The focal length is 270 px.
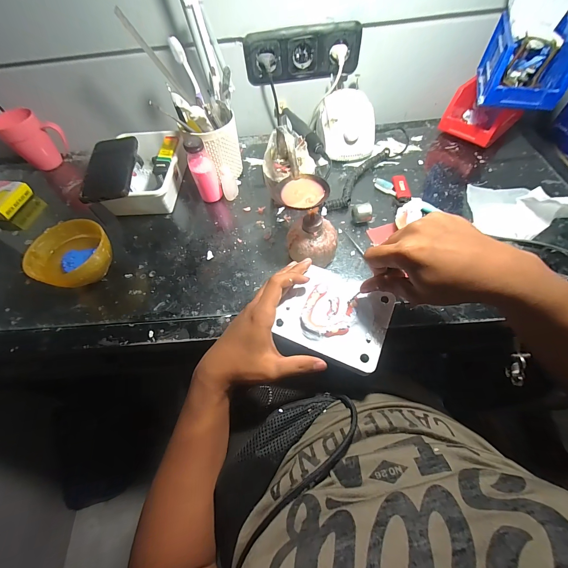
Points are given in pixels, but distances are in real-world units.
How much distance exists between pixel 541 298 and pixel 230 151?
1.555 ft

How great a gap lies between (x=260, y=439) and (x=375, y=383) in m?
0.183

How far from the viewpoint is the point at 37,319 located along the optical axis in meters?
0.395

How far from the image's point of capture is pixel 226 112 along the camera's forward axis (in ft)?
1.562

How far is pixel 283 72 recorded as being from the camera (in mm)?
530

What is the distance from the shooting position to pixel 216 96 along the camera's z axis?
1.561 ft

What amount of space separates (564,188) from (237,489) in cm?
68.9

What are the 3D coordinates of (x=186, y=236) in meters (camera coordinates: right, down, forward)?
(-0.171, -0.084, 0.466)

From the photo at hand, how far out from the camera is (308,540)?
208mm

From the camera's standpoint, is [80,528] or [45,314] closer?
[45,314]

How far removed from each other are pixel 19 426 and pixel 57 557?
410 millimetres

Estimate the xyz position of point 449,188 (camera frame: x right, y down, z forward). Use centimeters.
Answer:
(29.9, -17.4, 48.2)

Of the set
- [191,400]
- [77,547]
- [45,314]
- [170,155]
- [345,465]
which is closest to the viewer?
[345,465]

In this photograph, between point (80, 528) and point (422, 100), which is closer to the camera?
point (422, 100)

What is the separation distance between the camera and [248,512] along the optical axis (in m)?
0.287

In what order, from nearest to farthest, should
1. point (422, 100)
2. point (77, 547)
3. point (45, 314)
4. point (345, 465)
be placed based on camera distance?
point (345, 465) → point (45, 314) → point (422, 100) → point (77, 547)

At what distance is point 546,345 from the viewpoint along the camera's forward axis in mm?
268

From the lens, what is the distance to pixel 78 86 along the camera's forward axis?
53.7cm

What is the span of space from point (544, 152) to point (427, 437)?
0.622m

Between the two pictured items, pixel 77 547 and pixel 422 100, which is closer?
pixel 422 100

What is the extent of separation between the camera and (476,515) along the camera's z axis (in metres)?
0.205

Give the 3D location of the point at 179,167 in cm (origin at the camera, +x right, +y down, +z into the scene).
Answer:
(-20.4, -22.7, 51.9)

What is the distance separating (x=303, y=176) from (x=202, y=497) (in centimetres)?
41.6
